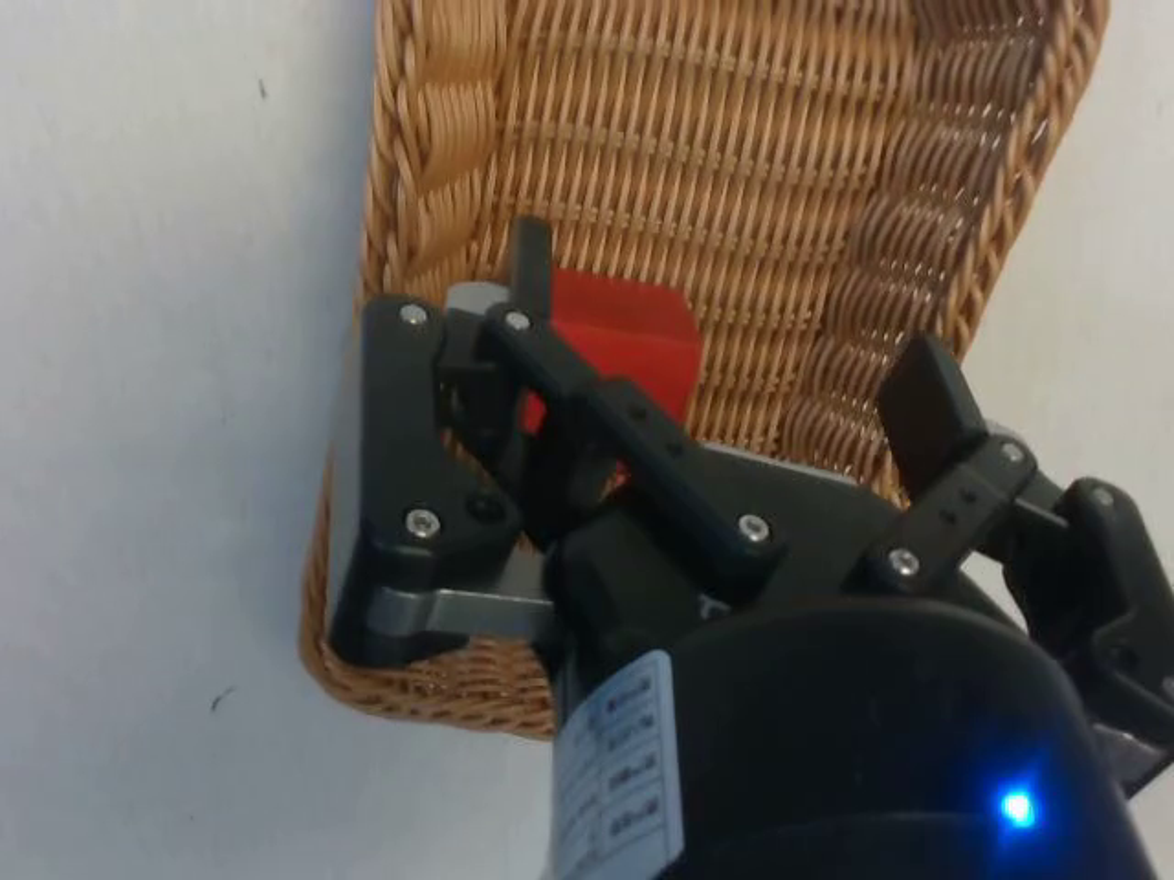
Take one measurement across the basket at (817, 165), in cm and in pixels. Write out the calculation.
Real size ~ 18.9 cm
Edge pixels: (367, 202), (1007, 249)
Apparent size = sqrt((1007 - 367)**2 + (249 - 202)**2) = 642 px
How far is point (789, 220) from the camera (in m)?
0.380
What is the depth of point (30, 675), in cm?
44.9
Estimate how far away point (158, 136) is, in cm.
35.7
